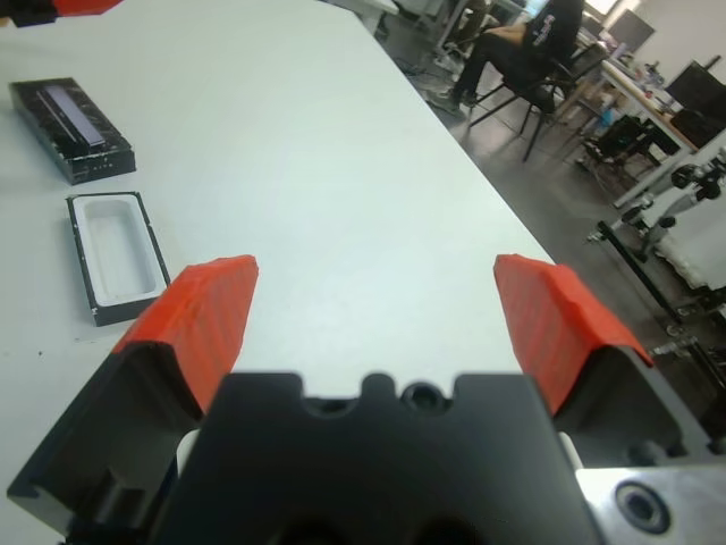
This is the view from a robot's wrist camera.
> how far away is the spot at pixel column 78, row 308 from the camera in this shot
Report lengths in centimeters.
22.9 cm
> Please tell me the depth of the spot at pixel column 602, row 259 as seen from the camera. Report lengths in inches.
95.8 in
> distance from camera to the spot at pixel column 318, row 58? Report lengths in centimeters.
60.3 cm
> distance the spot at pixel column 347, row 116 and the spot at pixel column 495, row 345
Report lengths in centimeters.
41.0 cm
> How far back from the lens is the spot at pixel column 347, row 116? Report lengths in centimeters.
53.2 cm
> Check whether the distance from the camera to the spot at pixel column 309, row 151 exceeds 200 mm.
Yes
